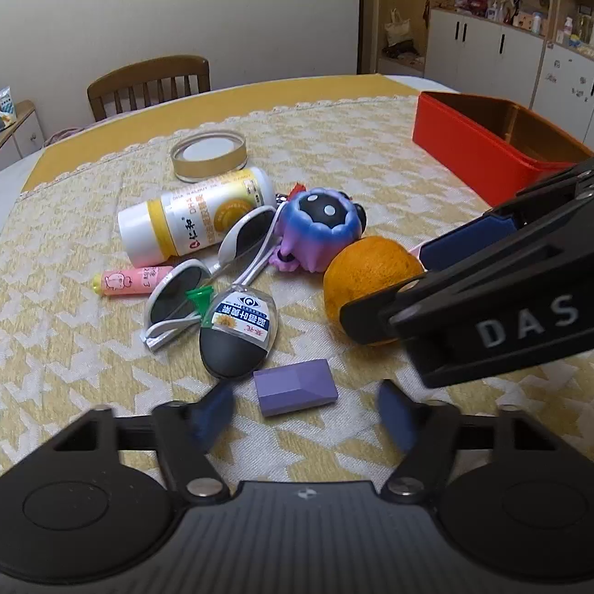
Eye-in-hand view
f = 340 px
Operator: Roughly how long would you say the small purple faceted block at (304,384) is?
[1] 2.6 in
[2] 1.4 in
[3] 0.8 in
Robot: 2
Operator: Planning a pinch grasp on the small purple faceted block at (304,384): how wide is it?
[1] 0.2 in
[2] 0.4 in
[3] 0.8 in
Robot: 3
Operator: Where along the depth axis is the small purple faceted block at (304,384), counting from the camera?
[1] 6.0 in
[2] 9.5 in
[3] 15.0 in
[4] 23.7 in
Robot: 1
